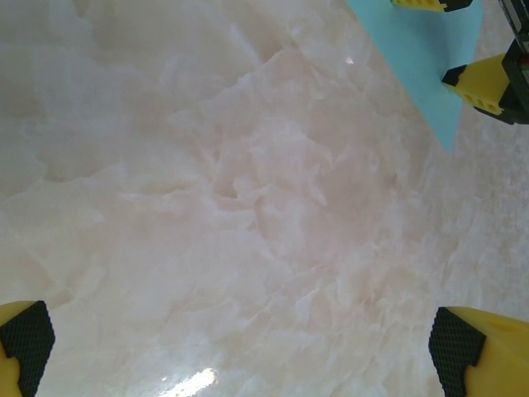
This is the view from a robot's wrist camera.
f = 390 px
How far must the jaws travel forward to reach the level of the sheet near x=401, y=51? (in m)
0.25 m
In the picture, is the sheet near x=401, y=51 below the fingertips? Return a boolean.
False
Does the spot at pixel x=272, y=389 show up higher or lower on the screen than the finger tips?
Lower
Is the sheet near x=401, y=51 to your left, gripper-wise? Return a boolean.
False
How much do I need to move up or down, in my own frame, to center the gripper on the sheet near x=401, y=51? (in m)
0.03 m up
